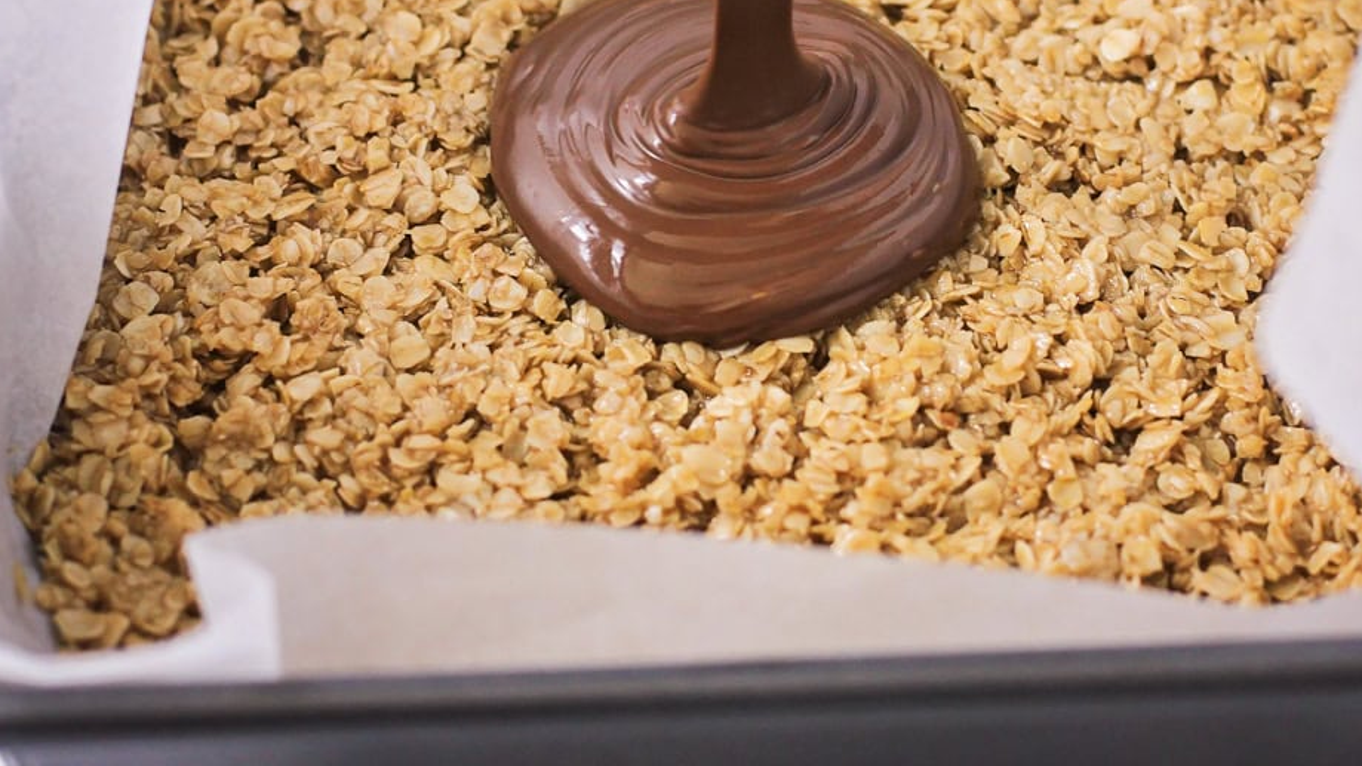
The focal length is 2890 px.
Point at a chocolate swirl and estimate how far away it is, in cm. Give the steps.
Pixel: (726, 187)
Edge pixels: (492, 141), (975, 202)
Apparent size = √((975 − 492)² + (202 − 141)²) = 487 px
Actual size ≈ 7.5 cm
Depth = focal length × actual size / apparent size = 2890 × 7.5 / 487 = 44.5 cm
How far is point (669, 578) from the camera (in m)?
0.376
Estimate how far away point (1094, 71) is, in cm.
47.4
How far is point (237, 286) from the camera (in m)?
0.440
